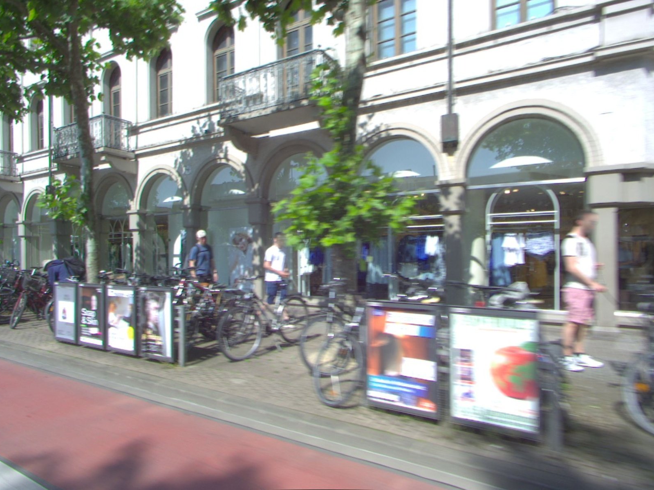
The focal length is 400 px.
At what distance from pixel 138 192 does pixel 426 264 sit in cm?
928

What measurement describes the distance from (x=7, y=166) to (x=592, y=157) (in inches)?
852

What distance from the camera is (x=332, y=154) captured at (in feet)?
15.9

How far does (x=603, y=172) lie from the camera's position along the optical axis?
6.68 metres

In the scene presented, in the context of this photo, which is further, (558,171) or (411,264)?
(411,264)

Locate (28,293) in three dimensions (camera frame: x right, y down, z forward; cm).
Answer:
(-610, 96, 812)

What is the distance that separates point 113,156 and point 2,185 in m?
7.34

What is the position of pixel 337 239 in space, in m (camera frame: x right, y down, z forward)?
(0.12, -0.06, 4.71)

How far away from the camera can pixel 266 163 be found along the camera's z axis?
10.2 meters

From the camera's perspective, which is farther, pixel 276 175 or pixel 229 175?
pixel 229 175

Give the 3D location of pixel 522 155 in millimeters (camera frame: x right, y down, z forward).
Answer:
(3797, -1673, 7870)

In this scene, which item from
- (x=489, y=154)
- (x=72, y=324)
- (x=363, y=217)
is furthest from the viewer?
(x=489, y=154)

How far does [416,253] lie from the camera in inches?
370

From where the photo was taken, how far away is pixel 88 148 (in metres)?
8.42

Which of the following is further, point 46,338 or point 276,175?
point 276,175

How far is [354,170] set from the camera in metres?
5.46

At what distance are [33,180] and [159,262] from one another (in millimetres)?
6260

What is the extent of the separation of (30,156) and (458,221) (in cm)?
1729

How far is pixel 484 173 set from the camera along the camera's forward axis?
8.66 meters

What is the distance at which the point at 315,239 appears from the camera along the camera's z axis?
16.1 ft

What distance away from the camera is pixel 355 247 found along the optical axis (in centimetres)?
489

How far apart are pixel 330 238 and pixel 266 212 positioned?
5790 mm

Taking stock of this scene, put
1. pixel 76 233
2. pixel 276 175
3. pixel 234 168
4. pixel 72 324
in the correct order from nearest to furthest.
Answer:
pixel 72 324, pixel 276 175, pixel 234 168, pixel 76 233
